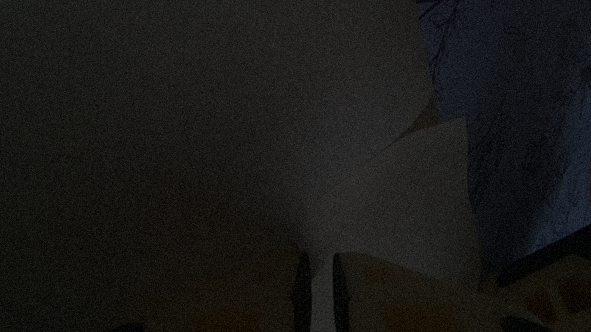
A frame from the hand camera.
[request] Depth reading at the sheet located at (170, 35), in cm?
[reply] Roughly 7.1 cm.
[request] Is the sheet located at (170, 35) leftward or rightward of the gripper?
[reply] Pretty sure it's left.
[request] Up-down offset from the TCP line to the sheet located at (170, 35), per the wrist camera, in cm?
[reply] Should be 5.1 cm up.
